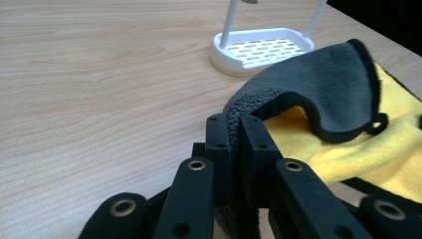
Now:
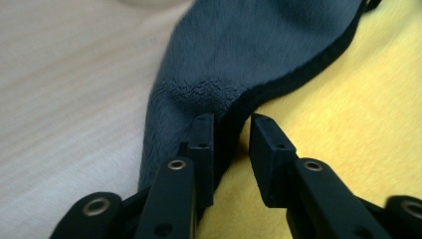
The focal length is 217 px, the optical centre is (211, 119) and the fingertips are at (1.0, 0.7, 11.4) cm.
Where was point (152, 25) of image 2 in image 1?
[236, 88]
